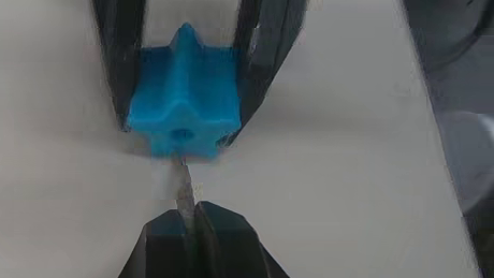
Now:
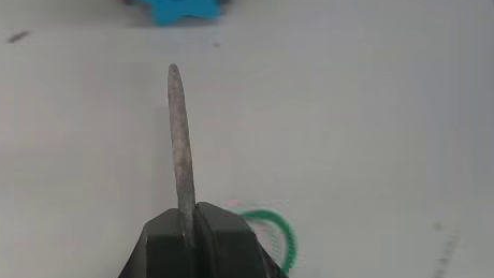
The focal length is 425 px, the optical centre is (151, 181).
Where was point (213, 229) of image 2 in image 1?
on the gripper
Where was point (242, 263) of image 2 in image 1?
on the gripper
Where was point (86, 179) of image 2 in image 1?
out of view
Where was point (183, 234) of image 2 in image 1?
on the gripper
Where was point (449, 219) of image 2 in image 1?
out of view
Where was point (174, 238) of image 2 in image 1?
on the gripper
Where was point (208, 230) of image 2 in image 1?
on the gripper
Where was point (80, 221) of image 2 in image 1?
out of view
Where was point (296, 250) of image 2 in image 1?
out of view
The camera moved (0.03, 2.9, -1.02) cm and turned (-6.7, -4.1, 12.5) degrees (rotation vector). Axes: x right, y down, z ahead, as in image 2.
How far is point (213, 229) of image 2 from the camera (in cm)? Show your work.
Match in image 1: it moves with the camera, so can't triangulate
Depth ~ 7.8 cm
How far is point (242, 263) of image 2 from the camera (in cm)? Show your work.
Match in image 1: it moves with the camera, so can't triangulate
Depth ~ 7.0 cm
